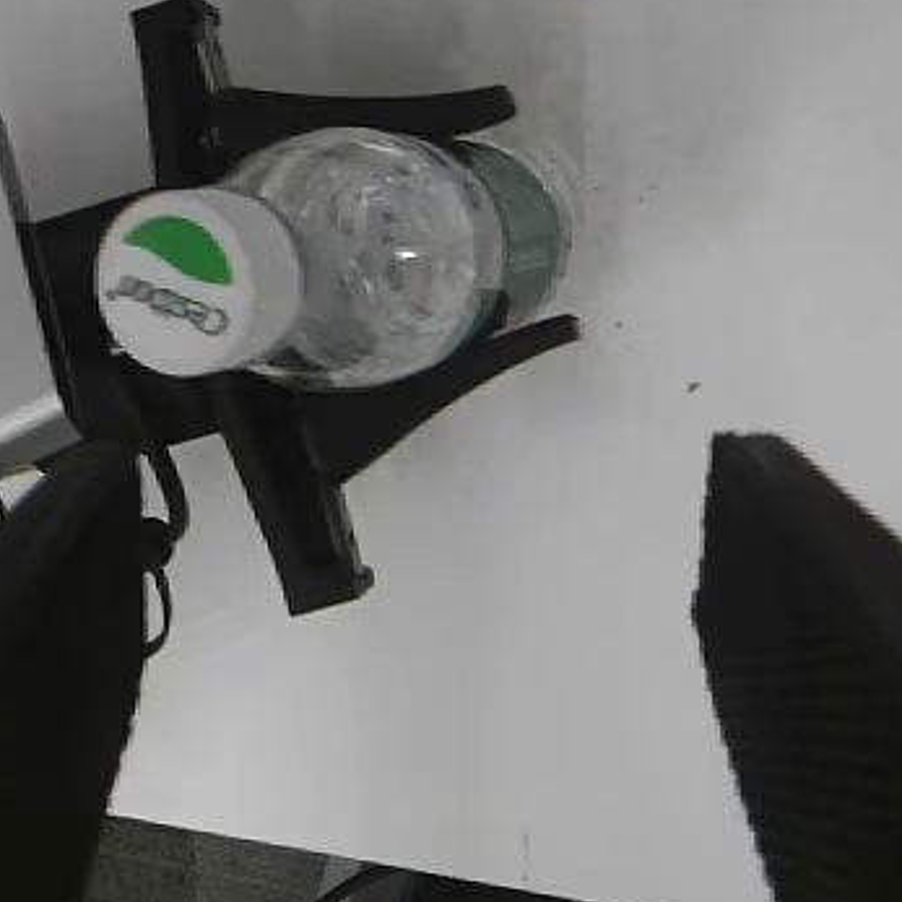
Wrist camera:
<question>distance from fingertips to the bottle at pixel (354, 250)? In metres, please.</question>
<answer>~0.138 metres</answer>
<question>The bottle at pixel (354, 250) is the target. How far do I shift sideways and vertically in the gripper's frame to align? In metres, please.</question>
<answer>0.012 metres left, then 0.029 metres down</answer>
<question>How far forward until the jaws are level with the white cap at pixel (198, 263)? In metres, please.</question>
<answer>~0.091 metres</answer>
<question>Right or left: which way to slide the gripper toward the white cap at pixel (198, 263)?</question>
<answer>left</answer>
